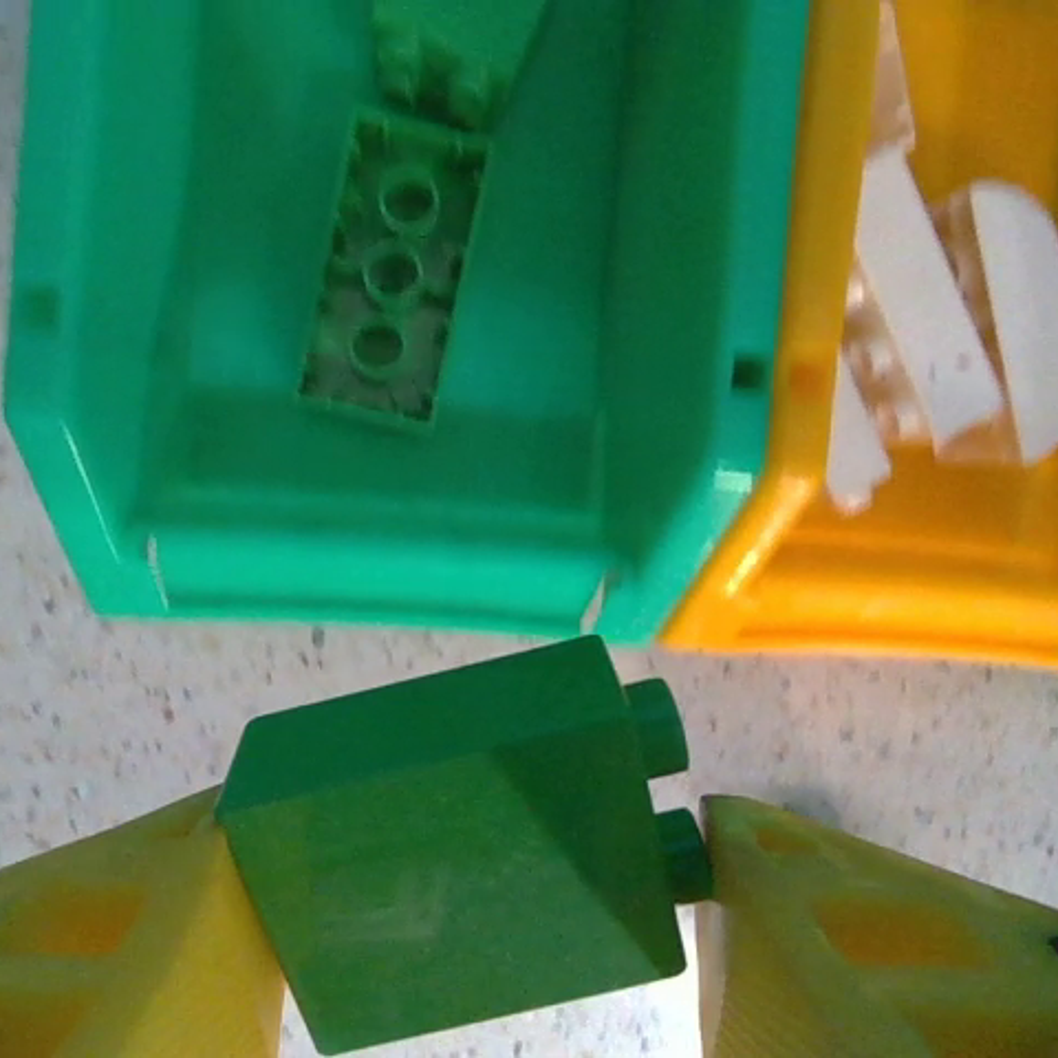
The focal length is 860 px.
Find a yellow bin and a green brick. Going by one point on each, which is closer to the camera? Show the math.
Yellow bin: at (1015, 82), depth ≈ 22.3 cm
Green brick: at (457, 858), depth ≈ 8.0 cm
Comparison: 8.0 < 22.3
Answer: green brick
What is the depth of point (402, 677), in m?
0.218
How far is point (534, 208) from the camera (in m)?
0.209
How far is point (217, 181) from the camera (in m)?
0.198
